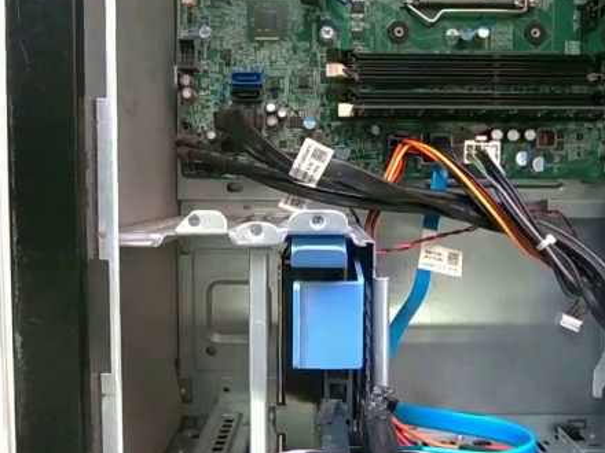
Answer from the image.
The distance from the camera to the metal drive cage near (231, 229) comes out to 16 cm.
The range from the camera to the point at (596, 404) is 32 cm.
The distance from the camera to the point at (84, 240) is 15 cm.
Measured in 3D, the distance from the point at (333, 117) to the point at (596, 404) is 23 cm.
Measured from the camera, the point at (492, 354) is 32 cm away.
The camera sees the point at (360, 400) at a depth of 17 cm.
